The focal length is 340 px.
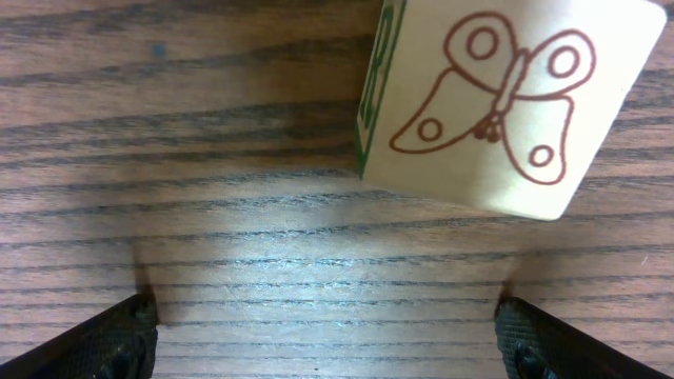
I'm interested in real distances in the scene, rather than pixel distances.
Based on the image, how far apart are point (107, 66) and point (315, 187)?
5.1 centimetres

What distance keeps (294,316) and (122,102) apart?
0.070 metres

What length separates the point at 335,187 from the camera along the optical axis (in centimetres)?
8.1

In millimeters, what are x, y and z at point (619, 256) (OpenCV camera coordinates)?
(75, 18, 88)

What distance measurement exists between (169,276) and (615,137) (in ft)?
0.377

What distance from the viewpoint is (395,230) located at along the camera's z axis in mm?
86

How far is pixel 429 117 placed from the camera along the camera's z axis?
44mm

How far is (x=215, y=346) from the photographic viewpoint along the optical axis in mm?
104

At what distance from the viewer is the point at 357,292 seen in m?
0.094

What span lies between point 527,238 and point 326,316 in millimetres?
58

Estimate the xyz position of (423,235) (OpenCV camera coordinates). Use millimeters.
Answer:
(23, 12, 86)

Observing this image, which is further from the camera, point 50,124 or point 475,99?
point 50,124

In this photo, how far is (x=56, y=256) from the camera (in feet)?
0.297

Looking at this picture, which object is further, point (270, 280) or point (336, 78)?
point (270, 280)

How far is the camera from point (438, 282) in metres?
0.093

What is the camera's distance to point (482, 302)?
0.313ft

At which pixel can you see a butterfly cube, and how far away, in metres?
(495, 105), 0.043 metres

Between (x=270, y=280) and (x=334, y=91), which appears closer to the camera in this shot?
(x=334, y=91)
